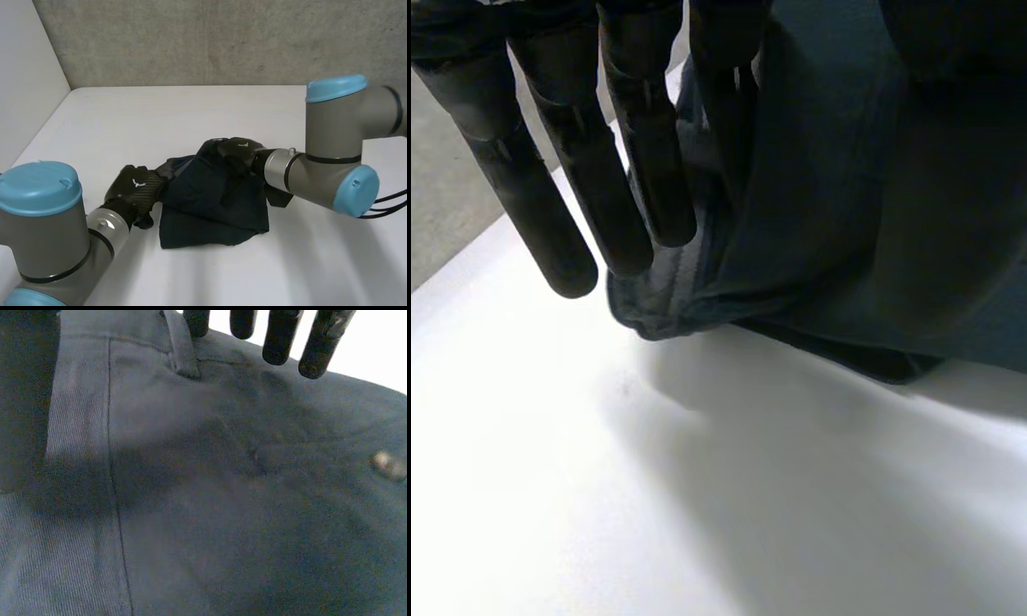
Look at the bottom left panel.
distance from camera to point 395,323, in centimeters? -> 56.0 centimeters
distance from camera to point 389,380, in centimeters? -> 43.7 centimeters
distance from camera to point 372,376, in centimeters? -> 44.6 centimeters
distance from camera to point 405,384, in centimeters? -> 42.4 centimeters
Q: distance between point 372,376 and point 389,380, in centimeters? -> 2.1 centimeters
